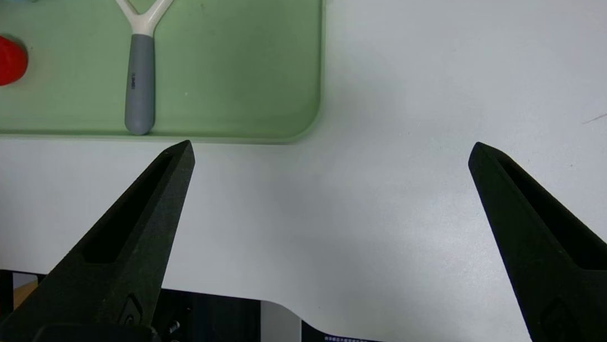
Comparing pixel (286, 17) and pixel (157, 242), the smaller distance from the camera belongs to pixel (157, 242).
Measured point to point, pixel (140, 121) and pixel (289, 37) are 145 millimetres apart.
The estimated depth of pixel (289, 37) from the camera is 295 millimetres.
